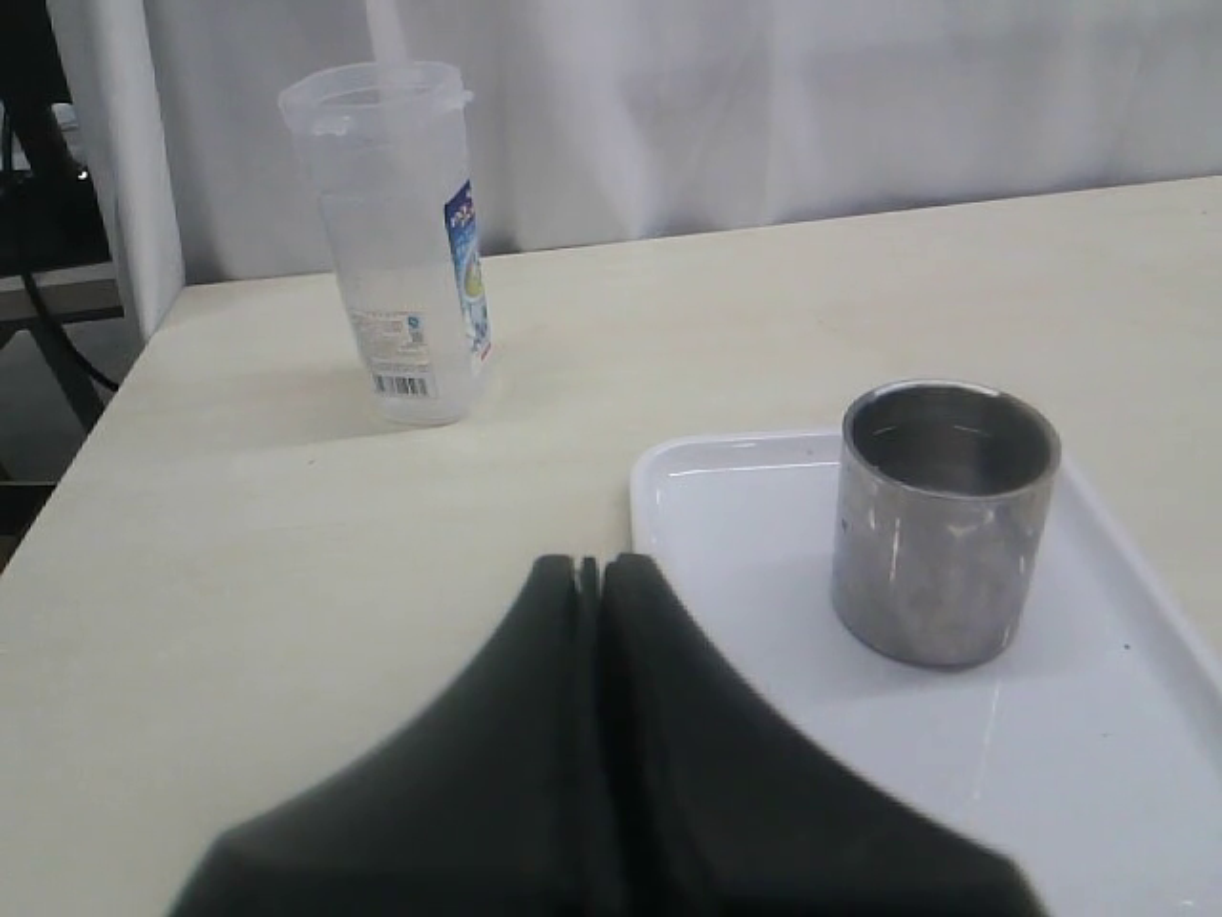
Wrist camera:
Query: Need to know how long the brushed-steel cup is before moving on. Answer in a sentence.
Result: Lengthwise, the brushed-steel cup comes in at around 10.3 cm.
